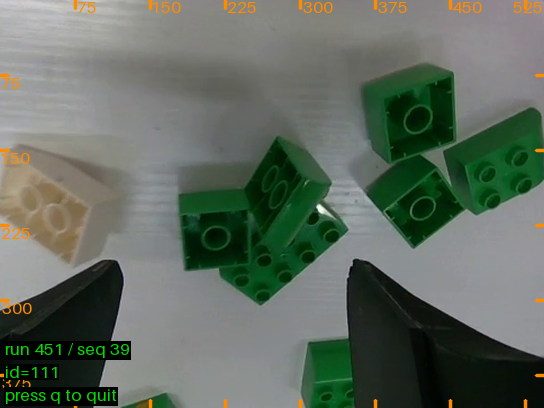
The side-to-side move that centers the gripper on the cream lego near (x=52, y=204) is 0.071 m to the left.
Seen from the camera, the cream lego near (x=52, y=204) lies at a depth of 0.182 m.
